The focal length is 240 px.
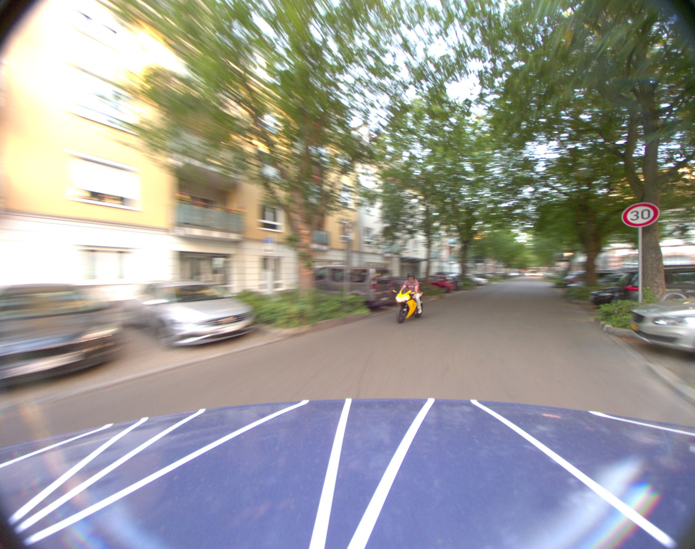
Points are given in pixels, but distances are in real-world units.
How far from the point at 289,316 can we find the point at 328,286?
15.7ft

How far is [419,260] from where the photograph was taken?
30.7 metres

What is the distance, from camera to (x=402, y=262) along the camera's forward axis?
29.6 metres

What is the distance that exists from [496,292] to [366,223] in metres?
12.8

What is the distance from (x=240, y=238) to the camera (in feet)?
37.4

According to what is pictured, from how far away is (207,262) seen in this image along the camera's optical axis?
12421mm

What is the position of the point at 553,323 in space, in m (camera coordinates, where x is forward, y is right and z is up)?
(8.45, 7.10, -1.59)

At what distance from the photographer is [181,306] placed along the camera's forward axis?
7044mm

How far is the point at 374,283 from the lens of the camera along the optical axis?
10.1 metres

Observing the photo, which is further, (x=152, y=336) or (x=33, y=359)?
(x=152, y=336)

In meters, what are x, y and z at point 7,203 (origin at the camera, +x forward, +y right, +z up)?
(6.93, -9.71, 2.09)

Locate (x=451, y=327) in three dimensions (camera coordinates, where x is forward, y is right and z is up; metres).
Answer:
(8.02, 3.38, -1.64)

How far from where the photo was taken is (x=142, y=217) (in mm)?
9307

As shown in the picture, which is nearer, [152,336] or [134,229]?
[152,336]

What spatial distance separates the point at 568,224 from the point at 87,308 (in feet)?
88.8

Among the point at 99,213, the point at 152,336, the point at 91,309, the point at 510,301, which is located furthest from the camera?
the point at 510,301

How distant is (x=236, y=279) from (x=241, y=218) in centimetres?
299

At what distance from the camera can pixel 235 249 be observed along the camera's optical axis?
12.1m

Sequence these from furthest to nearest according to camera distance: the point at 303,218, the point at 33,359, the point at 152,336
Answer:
1. the point at 303,218
2. the point at 152,336
3. the point at 33,359

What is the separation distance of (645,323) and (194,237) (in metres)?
13.2

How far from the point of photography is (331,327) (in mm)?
7799

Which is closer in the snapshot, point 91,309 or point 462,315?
point 91,309

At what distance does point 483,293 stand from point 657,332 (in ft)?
54.6
